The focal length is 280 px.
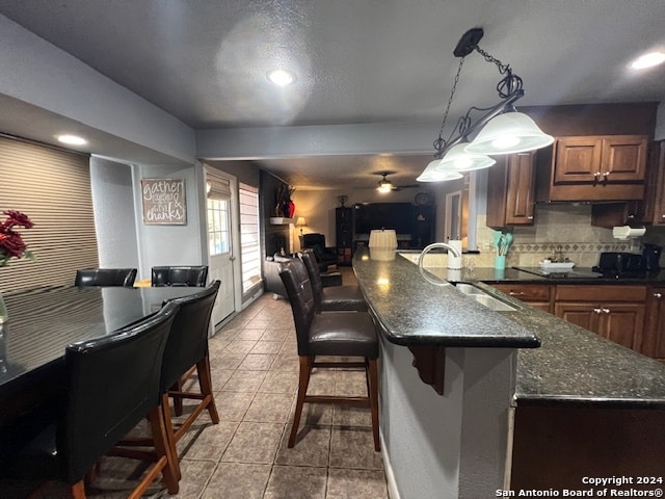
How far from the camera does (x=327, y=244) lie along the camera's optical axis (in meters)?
8.82

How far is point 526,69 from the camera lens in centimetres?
192

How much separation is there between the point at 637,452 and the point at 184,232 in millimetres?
3567

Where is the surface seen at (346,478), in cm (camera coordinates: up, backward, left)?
(-125, -151, -8)

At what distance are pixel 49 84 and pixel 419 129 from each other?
289cm

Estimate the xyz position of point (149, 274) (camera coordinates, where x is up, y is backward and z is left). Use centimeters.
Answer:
(-31, -341, 226)

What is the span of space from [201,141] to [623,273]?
4.38m

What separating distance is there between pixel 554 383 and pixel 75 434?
153 cm

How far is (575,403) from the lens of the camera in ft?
2.33

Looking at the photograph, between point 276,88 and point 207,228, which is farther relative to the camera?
point 207,228

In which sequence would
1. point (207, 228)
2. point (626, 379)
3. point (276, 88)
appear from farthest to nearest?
point (207, 228) → point (276, 88) → point (626, 379)

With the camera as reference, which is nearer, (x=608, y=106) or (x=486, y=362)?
(x=486, y=362)

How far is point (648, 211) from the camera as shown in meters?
2.42

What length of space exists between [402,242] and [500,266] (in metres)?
5.33

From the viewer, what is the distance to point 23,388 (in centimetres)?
91

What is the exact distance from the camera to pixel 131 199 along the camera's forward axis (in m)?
3.28

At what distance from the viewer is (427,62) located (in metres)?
1.83

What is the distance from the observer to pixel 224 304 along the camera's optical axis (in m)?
3.86

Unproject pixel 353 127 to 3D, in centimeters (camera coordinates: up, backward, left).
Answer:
(131, -297, -23)

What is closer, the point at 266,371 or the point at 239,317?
the point at 266,371

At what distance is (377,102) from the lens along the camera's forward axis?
243 centimetres

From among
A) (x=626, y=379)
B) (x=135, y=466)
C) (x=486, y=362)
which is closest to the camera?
(x=486, y=362)

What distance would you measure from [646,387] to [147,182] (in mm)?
3976
